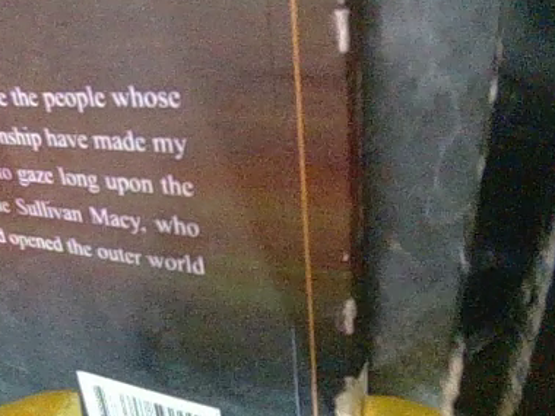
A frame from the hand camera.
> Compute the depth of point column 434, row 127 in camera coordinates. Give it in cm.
It's about 7.3 cm away.
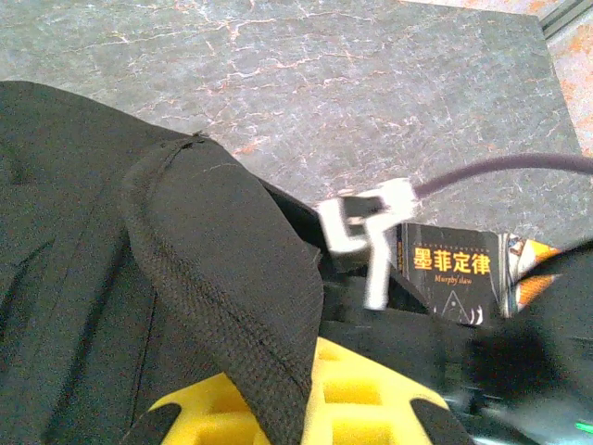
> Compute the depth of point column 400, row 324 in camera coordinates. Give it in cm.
It's about 18.8 cm away.
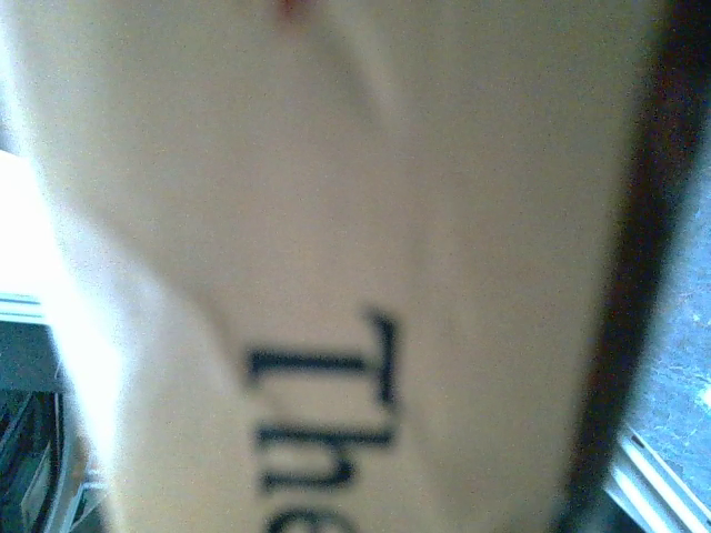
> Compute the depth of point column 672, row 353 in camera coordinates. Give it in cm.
It's about 30.5 cm away.
